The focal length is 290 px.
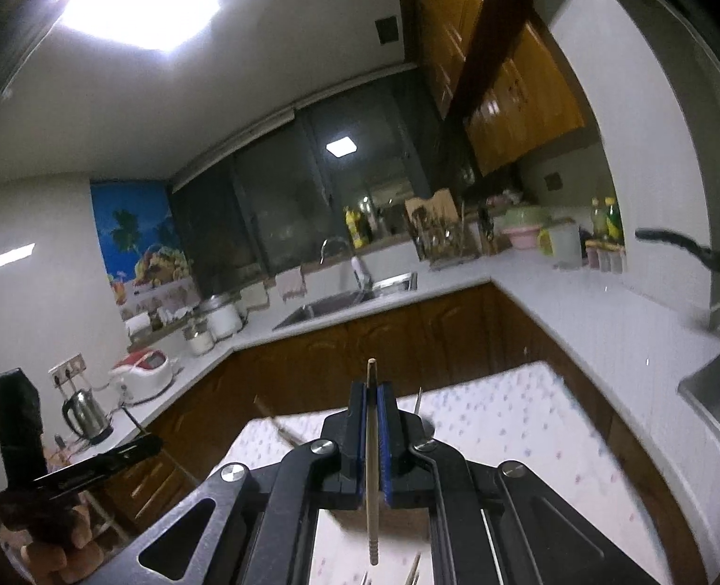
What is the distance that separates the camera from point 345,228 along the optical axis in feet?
6.557

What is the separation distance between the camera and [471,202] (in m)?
1.765

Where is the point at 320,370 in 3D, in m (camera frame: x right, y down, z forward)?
(-0.206, 0.405, 1.466)

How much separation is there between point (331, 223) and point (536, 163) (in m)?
1.418

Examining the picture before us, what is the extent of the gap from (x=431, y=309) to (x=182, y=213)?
2.267 m

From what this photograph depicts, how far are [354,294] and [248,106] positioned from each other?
153.8cm

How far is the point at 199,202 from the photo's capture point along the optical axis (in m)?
2.162

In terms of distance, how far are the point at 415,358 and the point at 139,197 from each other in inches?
93.72

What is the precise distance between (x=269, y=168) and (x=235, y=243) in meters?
0.662

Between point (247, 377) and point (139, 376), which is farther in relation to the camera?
point (247, 377)

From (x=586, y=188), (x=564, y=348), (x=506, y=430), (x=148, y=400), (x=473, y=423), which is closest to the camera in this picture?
(x=506, y=430)

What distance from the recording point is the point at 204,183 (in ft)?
6.944

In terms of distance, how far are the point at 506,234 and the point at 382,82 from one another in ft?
4.535

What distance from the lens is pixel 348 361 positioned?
1.423m

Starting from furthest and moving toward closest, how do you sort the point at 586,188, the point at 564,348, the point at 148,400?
1. the point at 148,400
2. the point at 586,188
3. the point at 564,348

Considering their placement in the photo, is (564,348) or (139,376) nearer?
(564,348)

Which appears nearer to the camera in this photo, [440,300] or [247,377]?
[440,300]

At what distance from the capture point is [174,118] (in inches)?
52.47

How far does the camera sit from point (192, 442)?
104.0 centimetres

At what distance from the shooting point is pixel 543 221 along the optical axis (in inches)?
52.15

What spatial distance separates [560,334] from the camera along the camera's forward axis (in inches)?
20.66

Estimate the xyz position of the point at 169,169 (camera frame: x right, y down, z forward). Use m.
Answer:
(-1.629, -1.083, 1.927)

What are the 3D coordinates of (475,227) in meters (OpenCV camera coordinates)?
(0.688, -0.402, 1.618)
